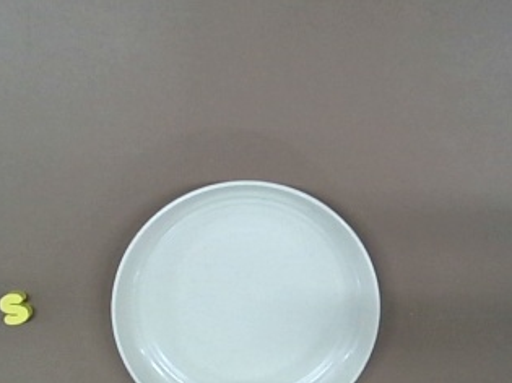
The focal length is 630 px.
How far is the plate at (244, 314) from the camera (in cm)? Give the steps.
Real size ≈ 19.7 cm
Edge pixels: (112, 308), (379, 308)
Size in pixels = 379 − 112 = 267 px
Depth = focal length × real size / size in pixels = 630 × 19.7 / 267 = 46.5 cm
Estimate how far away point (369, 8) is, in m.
0.454
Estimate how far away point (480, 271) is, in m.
0.492
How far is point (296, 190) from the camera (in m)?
0.456
